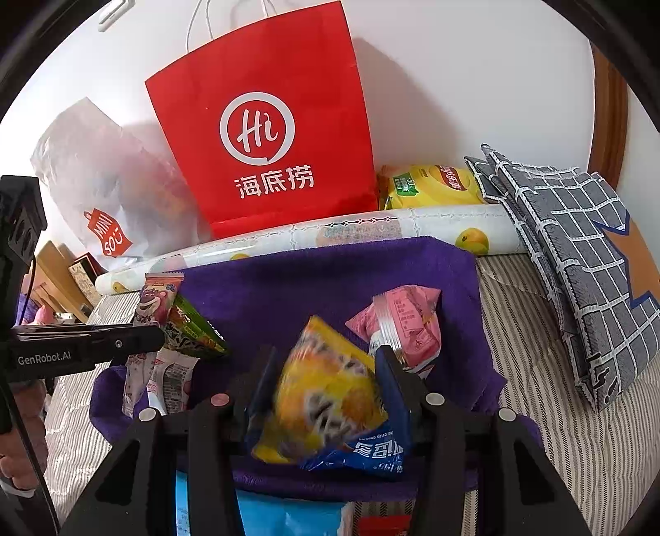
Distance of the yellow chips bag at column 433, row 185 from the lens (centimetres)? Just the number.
28.0
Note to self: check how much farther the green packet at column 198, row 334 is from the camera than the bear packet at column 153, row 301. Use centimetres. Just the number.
2.5
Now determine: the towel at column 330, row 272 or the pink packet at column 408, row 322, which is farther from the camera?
towel
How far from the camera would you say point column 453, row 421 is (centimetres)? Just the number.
6.4
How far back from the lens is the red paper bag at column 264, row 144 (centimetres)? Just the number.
22.9
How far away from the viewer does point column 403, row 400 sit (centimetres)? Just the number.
7.8
